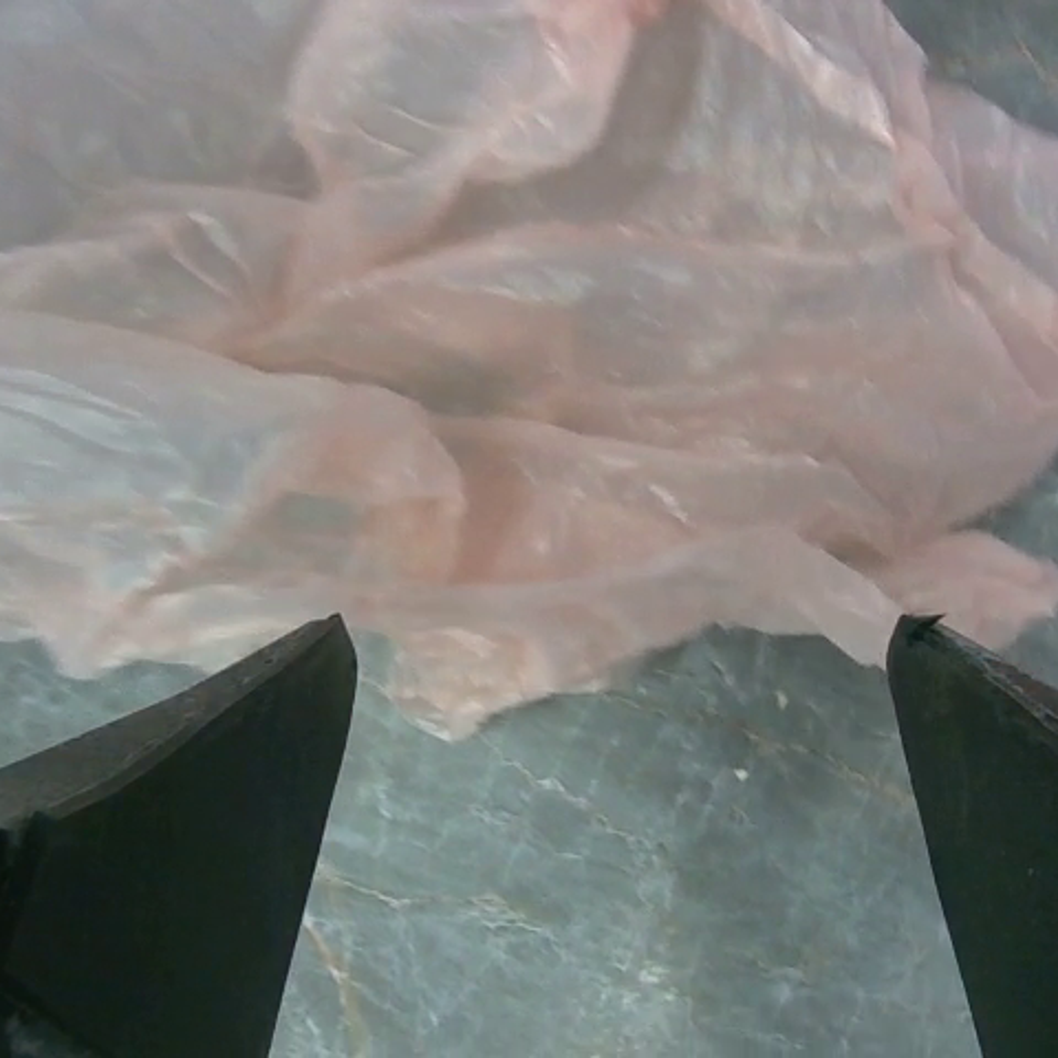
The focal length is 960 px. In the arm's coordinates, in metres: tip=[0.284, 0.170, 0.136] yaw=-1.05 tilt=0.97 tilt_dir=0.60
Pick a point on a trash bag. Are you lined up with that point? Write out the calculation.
Trash bag: pixel (534, 329)
Spot straight below the gripper: (646, 630)
Error right in the image ≈ -0.030 m
Error up in the image ≈ 0.071 m
Image right, in the arm's axes = (cos(yaw), sin(yaw)) = (cos(-1.05), sin(-1.05)) = (0.498, -0.867)
Image up, in the arm's axes = (-sin(yaw), cos(yaw)) = (0.867, 0.498)
Move = error right × image right + error up × image up = -0.030 × (0.498, -0.867) + 0.071 × (0.867, 0.498) = (0.047, 0.061) m
Goal = tip + move = (0.284, 0.170) + (0.047, 0.061) = (0.331, 0.231) m
Length of the move = √(0.047² + 0.061²) = 0.077 m
Lined up (within 0.02 m)? 0.077 ≥ 0.02, so no
